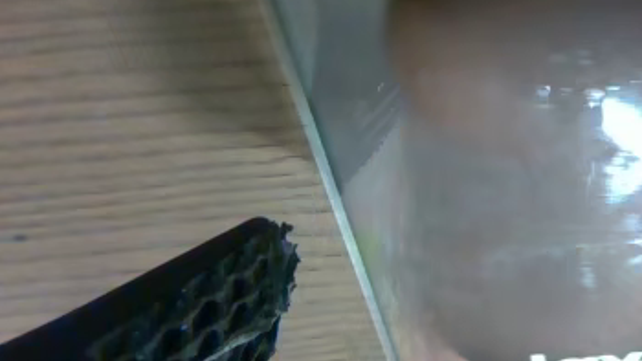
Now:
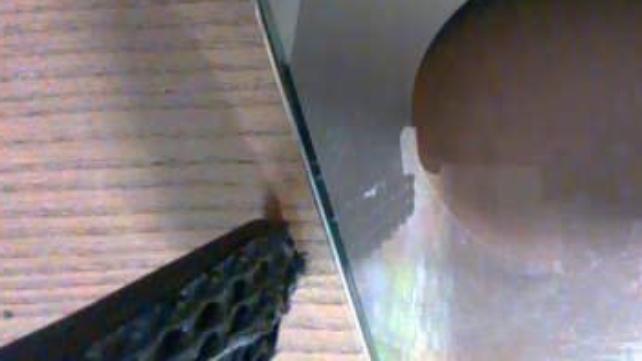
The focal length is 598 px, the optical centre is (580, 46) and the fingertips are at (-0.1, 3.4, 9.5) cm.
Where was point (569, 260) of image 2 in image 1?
[525, 156]
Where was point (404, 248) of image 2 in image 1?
[386, 161]
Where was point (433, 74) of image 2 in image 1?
[399, 3]
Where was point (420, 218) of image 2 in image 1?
[401, 131]
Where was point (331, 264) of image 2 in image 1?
[320, 177]
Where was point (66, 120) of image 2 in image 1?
[75, 57]
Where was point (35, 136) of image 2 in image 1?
[45, 73]
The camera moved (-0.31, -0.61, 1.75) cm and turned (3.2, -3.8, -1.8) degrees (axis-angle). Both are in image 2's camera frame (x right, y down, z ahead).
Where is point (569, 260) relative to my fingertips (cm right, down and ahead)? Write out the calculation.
Same point in image 1: (525, 156)
Lens distortion: small
Without the rotation = (525, 156) rotated by (-3.2, 3.8, 1.8) degrees = (560, 189)
Parallax in y = 189 − 260 = -71 px
Pixels from centre = 189 − 46 = 143 px
Depth = (focal length × move down − pixels from centre × move ahead) / parallax = (598 × (-0.61) − 143 × 1.75) / (-71) = (-364.78 − 250.25) / (-71) = -615.03 / (-71) = 8.7 cm
Right of the camera = (x − centre x) × depth / focal length = (569 − 580) × 8.7 / 598 = -0.2 cm
Down from the camera = (y − centre y) × depth / focal length = (260 − 46) × 8.7 / 598 = 3.1 cm
From the fingertips = (right, down, depth) − fingertips = (-0.2, 3.1, 8.7) − (-0.1, 3.4, 9.5) = (-0.1, -0.3, -0.8) cm
Between the fingers? yes
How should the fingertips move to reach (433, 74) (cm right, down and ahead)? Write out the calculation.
Same point in image 1: (399, 3)
Lens distortion: small
Without the rotation = (399, 3) rotated by (-3.2, 3.8, 1.8) degrees = (443, 32)
Parallax in y = 32 − 74 = -42 px
Pixels from centre = 32 − 46 = -14 px
Depth = (focal length × move down − pixels from centre × move ahead) / parallax = (598 × (-0.61) − (-14) × 1.75) / (-42) = (-364.78 − (-24.5)) / (-42) = -340.28 / (-42) = 8.1 cm
Right of the camera = (x − centre x) × depth / focal length = (433 − 580) × 8.1 / 598 = -2.0 cm
Down from the camera = (y − centre y) × depth / focal length = (74 − 46) × 8.1 / 598 = 0.4 cm
From the fingertips = (right, down, depth) − fingertips = (-2.0, 0.4, 8.1) − (-0.1, 3.4, 9.5) = (-1.9, -3.0, -1.4) cm
Between the fingers? no
